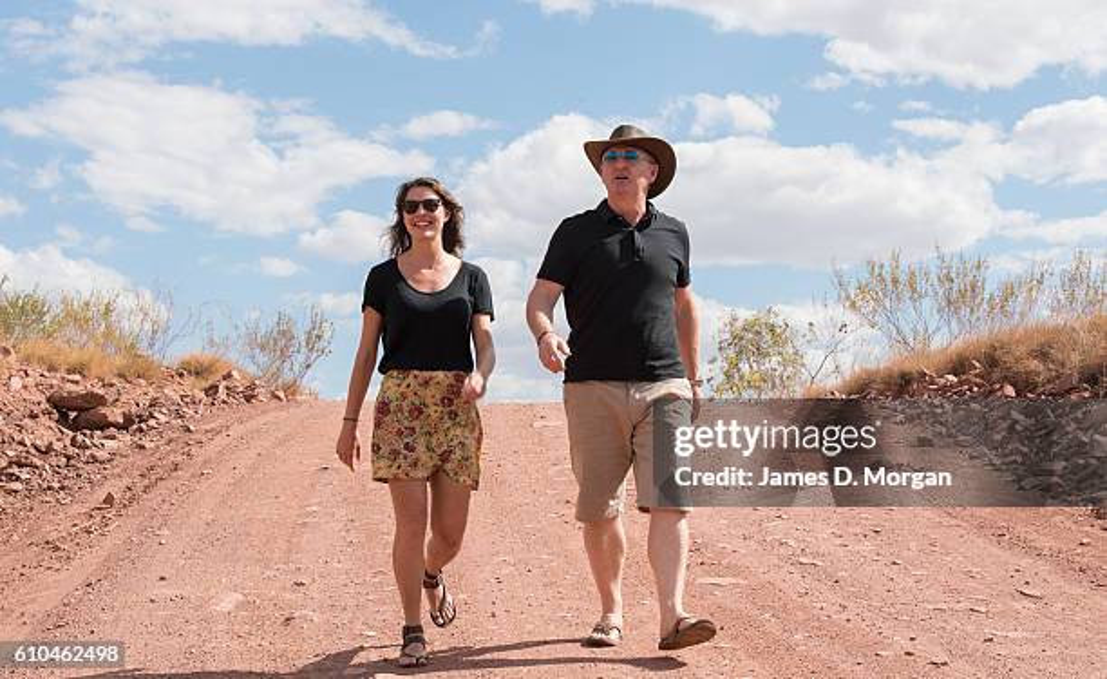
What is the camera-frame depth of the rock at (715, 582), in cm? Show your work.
Edges: (696, 581), (740, 582)
Actual span across the line of sight ≈ 26.9 cm
Span in pixels = √((740 - 696)² + (582 - 581)²) = 44 px
Focal length ≈ 1300 px
Depth = focal length · actual span / span in pixels = 1300 · 26.9 / 44 = 794.8 cm
